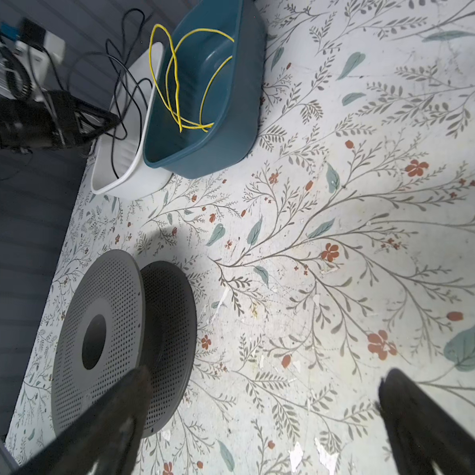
in gripper frame, up/down to the blue bin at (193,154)?
A. up: 1in
B. down: 1in
A.
The grey perforated plastic spool at (170,301) closer than 20in to the fingertips?
A. Yes
B. No
A.
How far to the left or right of where the gripper is pointing is the blue bin?
A. left: 3in
B. right: 3in
A.
So how far away from us is the blue bin in this picture?
A. 8in
B. 12in
C. 17in
D. 25in
B.
